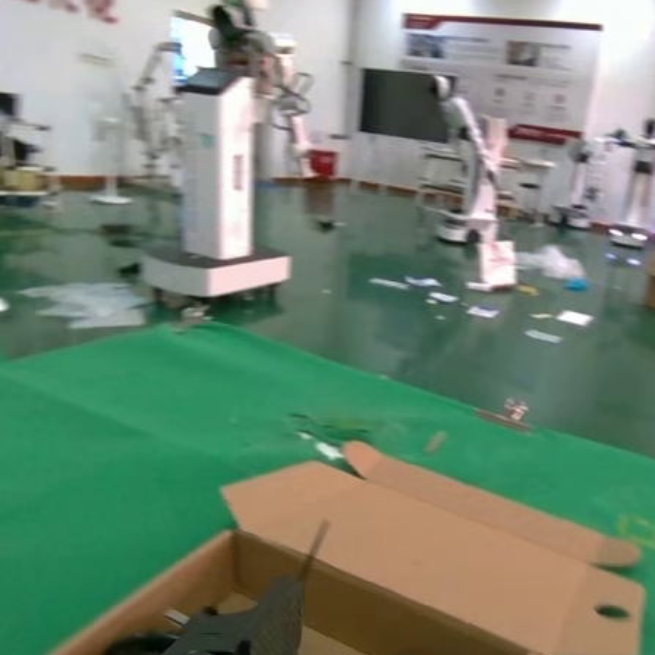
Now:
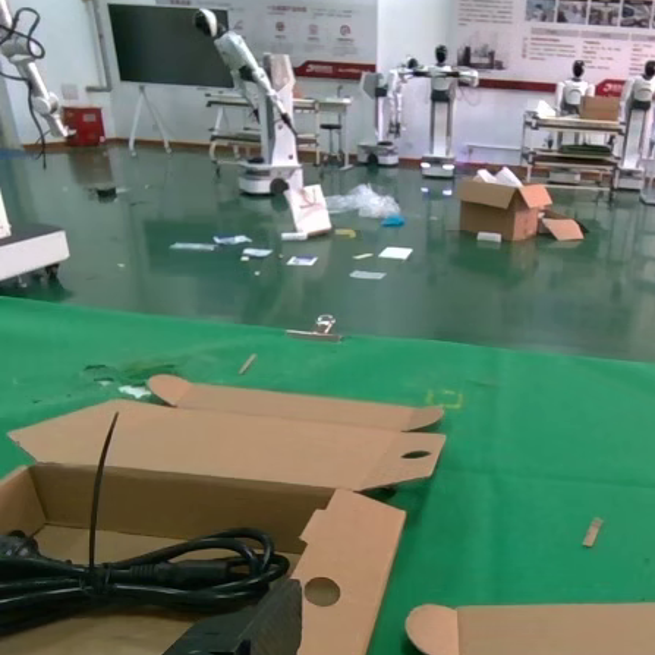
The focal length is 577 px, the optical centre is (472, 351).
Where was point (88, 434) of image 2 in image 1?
[287, 504]
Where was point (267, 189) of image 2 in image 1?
[461, 238]
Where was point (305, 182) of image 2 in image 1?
[498, 236]
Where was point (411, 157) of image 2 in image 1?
[602, 222]
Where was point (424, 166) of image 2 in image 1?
[614, 233]
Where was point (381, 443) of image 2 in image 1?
[570, 578]
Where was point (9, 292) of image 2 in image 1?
[236, 303]
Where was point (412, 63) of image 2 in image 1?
[620, 133]
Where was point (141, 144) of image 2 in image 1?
[362, 185]
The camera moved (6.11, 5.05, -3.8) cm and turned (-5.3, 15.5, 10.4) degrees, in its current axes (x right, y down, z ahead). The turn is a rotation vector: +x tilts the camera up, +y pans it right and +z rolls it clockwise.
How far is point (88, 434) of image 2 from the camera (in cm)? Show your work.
In image 1: (287, 504)
Lens distortion: small
Without the rotation = (287, 504) rotated by (5.3, -15.5, -10.4) degrees = (133, 513)
Disparity in y = 513 - 434 = 79 px
Pixels from centre = 513 - 351 = 162 px
Depth = (focal length * move down - pixels from centre * move ahead) / disparity = (577 * 5.05 - 162 * (-3.8)) / 79 = (2913.85 - (-615.6)) / 79 = 3529.45 / 79 = 44.7 cm
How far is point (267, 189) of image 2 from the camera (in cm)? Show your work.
In image 1: (461, 238)
Lens distortion: small
Without the rotation = (461, 238) rotated by (5.3, -15.5, -10.4) degrees = (271, 193)
Disparity in x = 271 - 267 = 4 px, too small to triangulate
Depth by eye ≈ 468.9 cm
